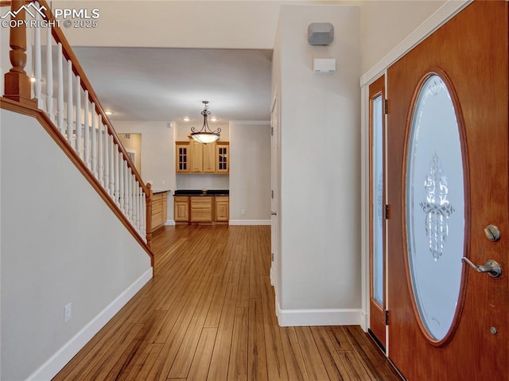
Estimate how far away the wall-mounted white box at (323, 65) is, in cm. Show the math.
Endpoints: (312, 66), (336, 65)
True size ≈ 18.8 cm
Size in the image = √((336 − 312)² + (66 − 65)²) = 24 px
Focal length ≈ 280 px
Distance from the camera = focal length × true size ÷ size in the image = 280 × 18.8 ÷ 24 = 219.3 cm
